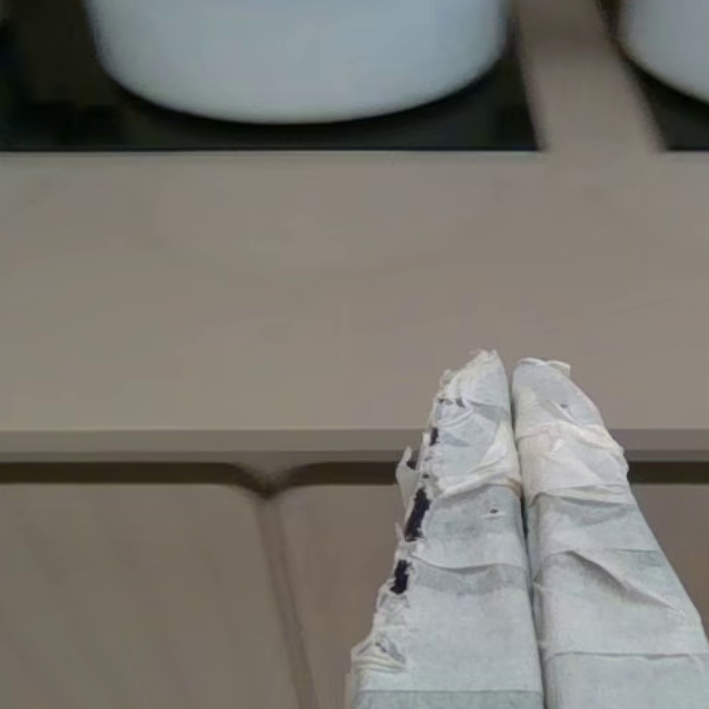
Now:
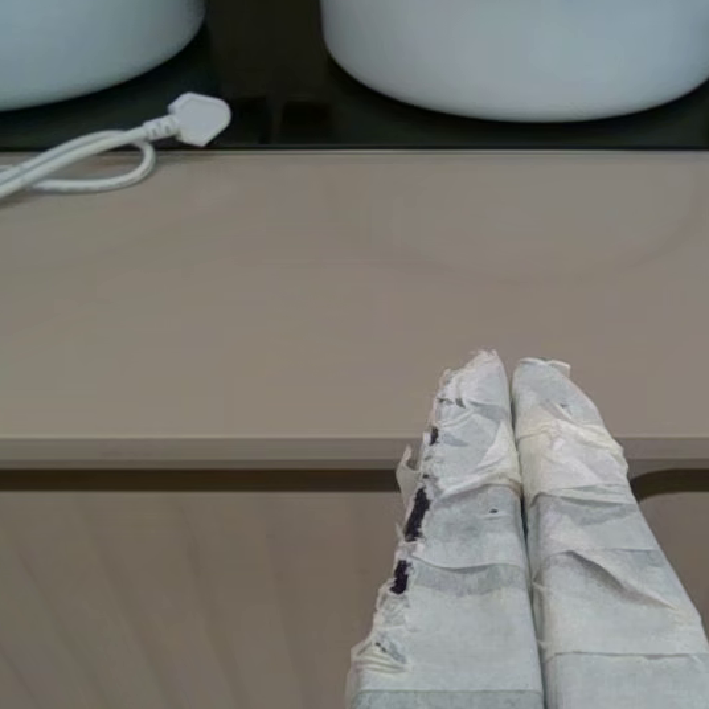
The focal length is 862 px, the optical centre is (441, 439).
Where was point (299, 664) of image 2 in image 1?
[22, 659]
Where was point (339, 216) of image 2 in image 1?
[63, 217]
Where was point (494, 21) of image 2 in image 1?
[228, 25]
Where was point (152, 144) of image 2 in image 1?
out of view
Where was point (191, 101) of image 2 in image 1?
out of view
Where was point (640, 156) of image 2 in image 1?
[386, 158]
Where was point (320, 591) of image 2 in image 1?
[13, 587]
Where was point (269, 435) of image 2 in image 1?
out of view
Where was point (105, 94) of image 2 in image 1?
out of view
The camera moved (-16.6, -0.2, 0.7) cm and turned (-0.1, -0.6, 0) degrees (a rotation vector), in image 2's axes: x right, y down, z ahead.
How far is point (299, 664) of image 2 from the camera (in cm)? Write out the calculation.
Match in image 1: (22, 659)
Lens distortion: small
With the camera's turn undone = (22, 659) rotated by (0.1, 0.6, 0) degrees = (33, 656)
Disparity in x = 33 - 299 = -266 px
Pixels from centre = 33 - 441 = -408 px
Depth = (focal length × move right - pixels from centre × move ahead) / disparity = (862 × (-16.6) - (-408) × 0.7) / (-266) = (-14309.2 - (-285.6)) / (-266) = -14023.6 / (-266) = 52.7 cm
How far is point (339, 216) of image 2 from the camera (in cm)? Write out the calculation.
Match in image 1: (63, 217)
Lens distortion: small
With the camera's turn undone = (63, 217) rotated by (0.1, 0.6, 0) degrees = (74, 216)
Disparity in x = 74 - 339 = -265 px
Pixels from centre = 74 - 441 = -367 px
Depth = (focal length × move right - pixels from centre × move ahead) / disparity = (862 × (-16.6) - (-367) × 0.7) / (-265) = (-14309.2 - (-256.9)) / (-265) = -14052.3 / (-265) = 53.0 cm
